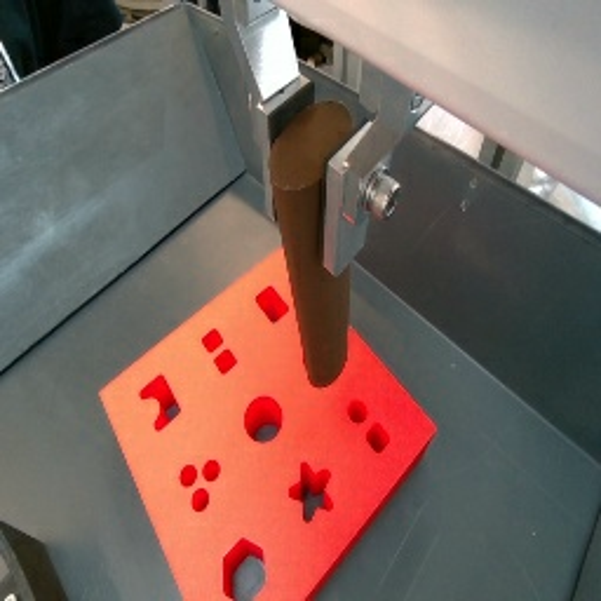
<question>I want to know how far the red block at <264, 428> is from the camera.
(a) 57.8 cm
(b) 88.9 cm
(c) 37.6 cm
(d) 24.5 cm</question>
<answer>(c)</answer>
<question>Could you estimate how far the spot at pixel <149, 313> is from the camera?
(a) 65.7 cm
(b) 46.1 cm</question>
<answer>(b)</answer>
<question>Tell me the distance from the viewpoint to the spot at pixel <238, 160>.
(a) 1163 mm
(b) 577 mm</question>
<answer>(b)</answer>
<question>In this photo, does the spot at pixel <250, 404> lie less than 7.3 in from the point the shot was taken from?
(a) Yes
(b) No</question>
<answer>(b)</answer>
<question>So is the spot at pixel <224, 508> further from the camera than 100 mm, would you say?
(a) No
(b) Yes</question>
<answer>(b)</answer>
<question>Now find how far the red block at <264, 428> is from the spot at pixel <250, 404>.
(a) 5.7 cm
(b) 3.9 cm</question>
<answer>(b)</answer>
